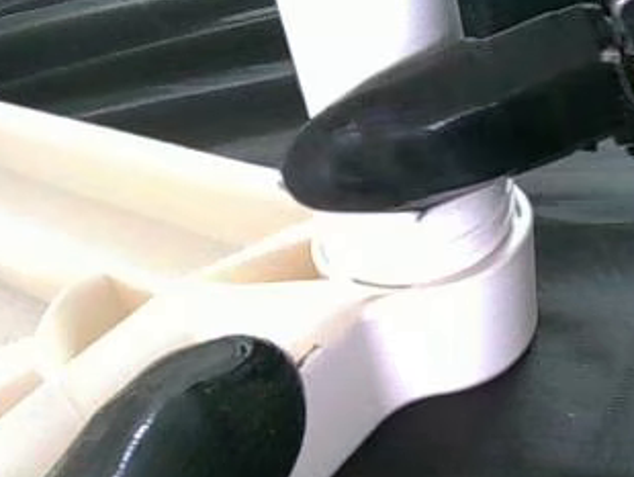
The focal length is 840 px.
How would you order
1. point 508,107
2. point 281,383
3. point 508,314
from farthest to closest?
1. point 508,314
2. point 508,107
3. point 281,383

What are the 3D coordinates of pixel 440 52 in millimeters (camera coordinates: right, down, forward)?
(24, -35, 161)

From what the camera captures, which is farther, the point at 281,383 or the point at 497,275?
the point at 497,275

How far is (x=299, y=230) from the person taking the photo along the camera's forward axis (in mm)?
211

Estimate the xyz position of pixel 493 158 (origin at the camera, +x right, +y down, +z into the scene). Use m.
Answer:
(0.033, -0.015, 0.154)

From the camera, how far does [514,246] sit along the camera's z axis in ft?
0.634

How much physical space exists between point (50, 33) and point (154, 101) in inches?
4.88

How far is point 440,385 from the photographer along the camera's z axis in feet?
0.680

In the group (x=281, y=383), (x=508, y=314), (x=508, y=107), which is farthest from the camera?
(x=508, y=314)

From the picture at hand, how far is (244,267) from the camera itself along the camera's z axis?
201 millimetres

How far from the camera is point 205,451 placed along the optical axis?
75 mm

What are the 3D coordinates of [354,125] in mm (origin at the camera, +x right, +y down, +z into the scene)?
(7, -21, 163)

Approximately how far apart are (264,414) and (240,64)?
0.364 m

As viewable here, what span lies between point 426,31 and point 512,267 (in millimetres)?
58

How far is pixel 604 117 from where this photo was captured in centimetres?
14.8

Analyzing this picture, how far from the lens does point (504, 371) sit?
0.212 m

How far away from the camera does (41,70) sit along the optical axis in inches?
19.06

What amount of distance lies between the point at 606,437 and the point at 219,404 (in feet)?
0.443

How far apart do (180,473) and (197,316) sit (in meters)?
0.103

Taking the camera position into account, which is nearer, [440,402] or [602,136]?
[602,136]

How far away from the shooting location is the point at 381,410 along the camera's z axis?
0.668 feet

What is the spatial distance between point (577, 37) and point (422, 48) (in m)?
0.034
